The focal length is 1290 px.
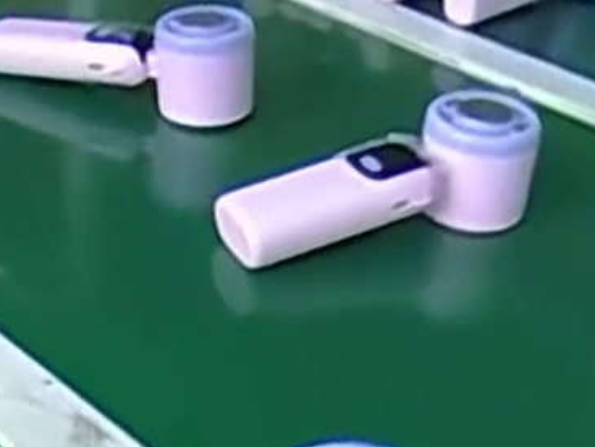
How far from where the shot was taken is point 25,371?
1.717ft

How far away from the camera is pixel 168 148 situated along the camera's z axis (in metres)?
0.793

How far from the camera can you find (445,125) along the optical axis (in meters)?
0.646

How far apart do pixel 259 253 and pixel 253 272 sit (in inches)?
0.90

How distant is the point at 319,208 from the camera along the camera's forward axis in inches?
24.26

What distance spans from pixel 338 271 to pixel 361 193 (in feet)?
0.148

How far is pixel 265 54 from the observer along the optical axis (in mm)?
1010

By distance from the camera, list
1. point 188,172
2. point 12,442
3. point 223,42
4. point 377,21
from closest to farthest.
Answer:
point 12,442
point 223,42
point 188,172
point 377,21

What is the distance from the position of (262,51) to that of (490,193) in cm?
40.0

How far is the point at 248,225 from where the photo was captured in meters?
0.609

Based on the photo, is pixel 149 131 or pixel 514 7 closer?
pixel 149 131

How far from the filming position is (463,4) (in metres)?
0.868

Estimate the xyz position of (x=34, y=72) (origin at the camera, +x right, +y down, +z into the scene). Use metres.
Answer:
(-0.158, -0.091, 0.761)

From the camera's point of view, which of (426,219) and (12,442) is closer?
(12,442)

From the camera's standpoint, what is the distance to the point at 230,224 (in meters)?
0.610

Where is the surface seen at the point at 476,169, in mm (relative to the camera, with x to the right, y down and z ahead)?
(88, -27, 641)

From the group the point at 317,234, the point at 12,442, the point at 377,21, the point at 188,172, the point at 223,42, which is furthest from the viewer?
the point at 377,21

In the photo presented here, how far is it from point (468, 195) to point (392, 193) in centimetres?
4.4

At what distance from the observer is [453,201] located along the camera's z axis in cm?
64.4

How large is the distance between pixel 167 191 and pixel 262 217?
0.219 metres

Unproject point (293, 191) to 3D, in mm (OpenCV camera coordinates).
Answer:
(-2, -15, 627)

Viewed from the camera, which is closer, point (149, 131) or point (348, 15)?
point (149, 131)

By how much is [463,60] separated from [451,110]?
0.214m
